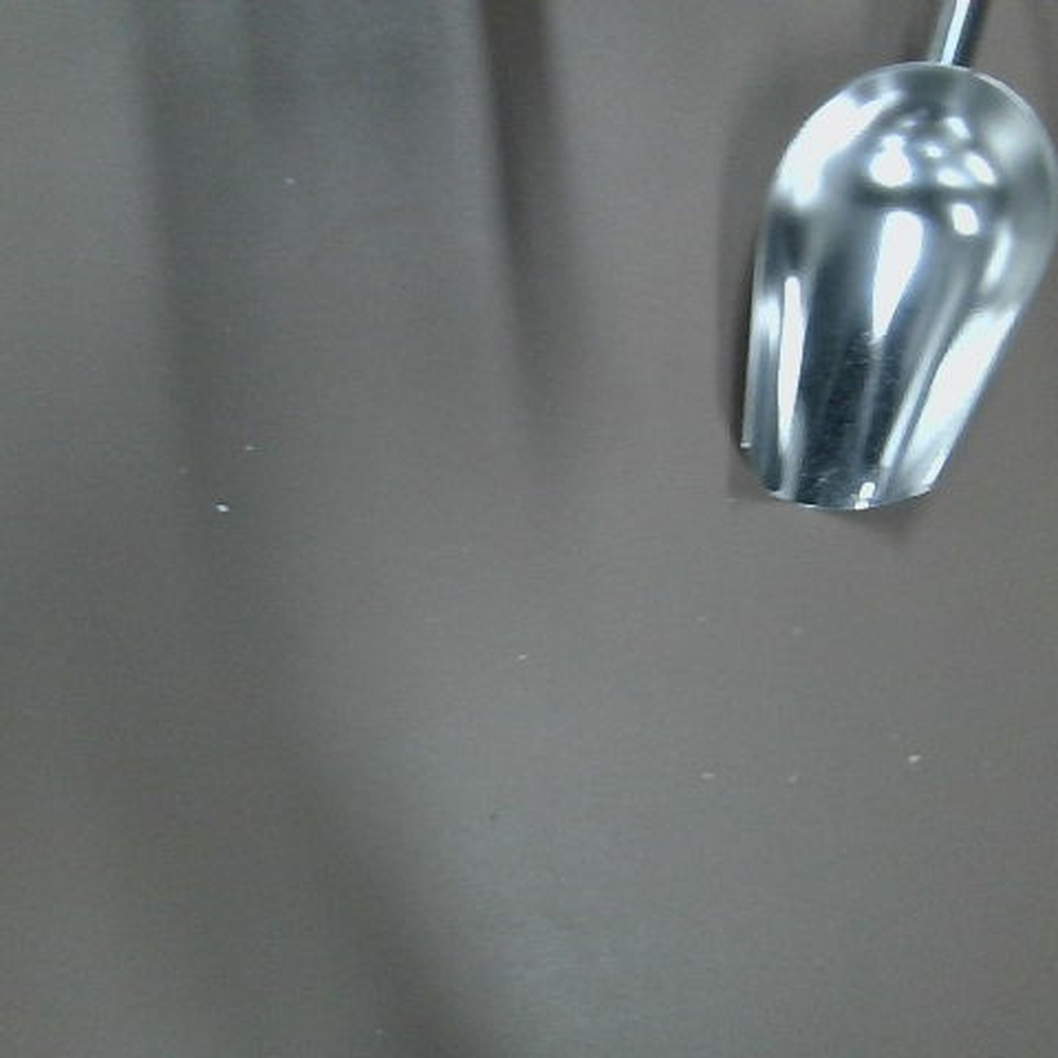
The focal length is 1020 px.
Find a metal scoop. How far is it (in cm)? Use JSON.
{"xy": [907, 236], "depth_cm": 34.2}
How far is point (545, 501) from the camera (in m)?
0.367
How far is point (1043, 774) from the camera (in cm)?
37.8
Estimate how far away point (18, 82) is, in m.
0.356
